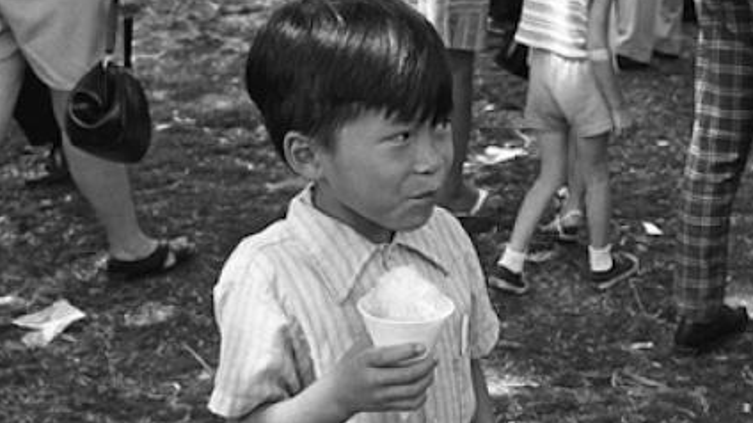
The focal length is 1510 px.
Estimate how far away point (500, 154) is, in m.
6.447
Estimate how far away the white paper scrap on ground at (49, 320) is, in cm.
494.5
